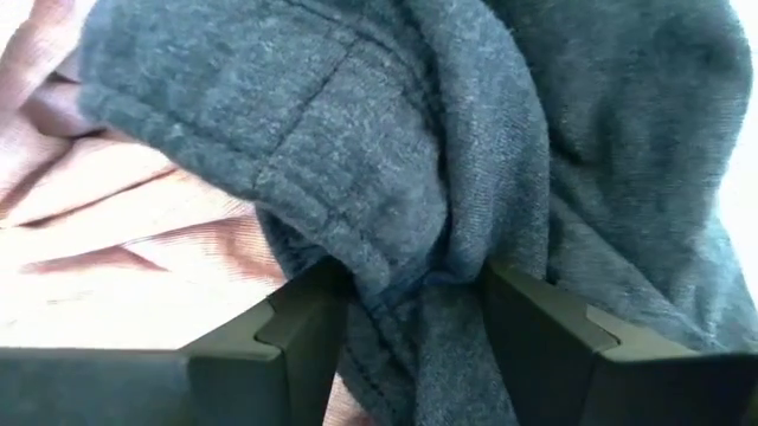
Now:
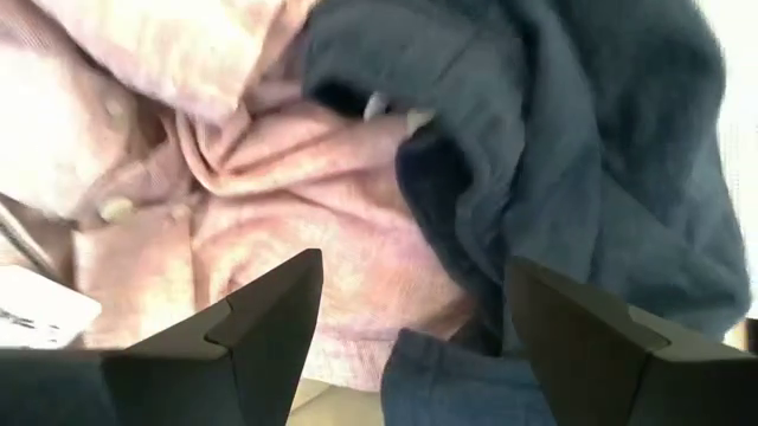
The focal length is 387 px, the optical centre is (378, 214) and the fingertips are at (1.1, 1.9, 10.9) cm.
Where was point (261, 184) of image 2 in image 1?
[71, 242]
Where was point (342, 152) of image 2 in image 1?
[193, 195]
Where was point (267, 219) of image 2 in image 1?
[91, 291]
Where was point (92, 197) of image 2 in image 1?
out of view
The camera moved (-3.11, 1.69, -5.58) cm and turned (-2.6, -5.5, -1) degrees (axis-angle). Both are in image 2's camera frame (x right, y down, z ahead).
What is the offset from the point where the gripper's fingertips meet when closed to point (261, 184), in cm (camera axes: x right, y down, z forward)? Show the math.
Same point in image 1: (71, 242)
Lens distortion: small
Without the rotation = (71, 242) rotated by (2.6, 5.5, 1) degrees = (128, 218)
Parallax in x = 128 - 261 = -133 px
Pixels from centre = 128 - 378 = -250 px
Depth = (focal length * move right - pixels from centre * move ahead) / parallax = (387 * (-3.11) - (-250) * (-5.58)) / (-133) = (-1203.57 - 1395) / (-133) = -2598.57 / (-133) = 19.5 cm
Right of the camera = (x - centre x) * depth / focal length = (261 - 378) * 19.5 / 387 = -5.9 cm
Down from the camera = (y - centre y) * depth / focal length = (184 - 214) * 19.5 / 387 = -1.5 cm
From the fingertips = (right, down, depth) - fingertips = (-5.9, -1.5, 19.5) - (1.1, 1.9, 10.9) = (-7.0, -3.4, 8.6) cm
Between the fingers? no
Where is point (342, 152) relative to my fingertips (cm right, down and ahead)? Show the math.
Same point in image 1: (193, 195)
Lens distortion: small
Without the rotation = (193, 195) rotated by (2.6, 5.5, 1) degrees = (237, 176)
Parallax in x = 237 - 342 = -105 px
Pixels from centre = 237 - 378 = -141 px
Depth = (focal length * move right - pixels from centre * move ahead) / parallax = (387 * (-3.11) - (-141) * (-5.58)) / (-105) = (-1203.57 - 786.78) / (-105) = -1990.35 / (-105) = 19.0 cm
Right of the camera = (x - centre x) * depth / focal length = (342 - 378) * 19.0 / 387 = -1.8 cm
Down from the camera = (y - centre y) * depth / focal length = (152 - 214) * 19.0 / 387 = -3.0 cm
From the fingertips = (right, down, depth) - fingertips = (-1.8, -3.0, 19.0) - (1.1, 1.9, 10.9) = (-2.9, -4.9, 8.1) cm
Between the fingers? no
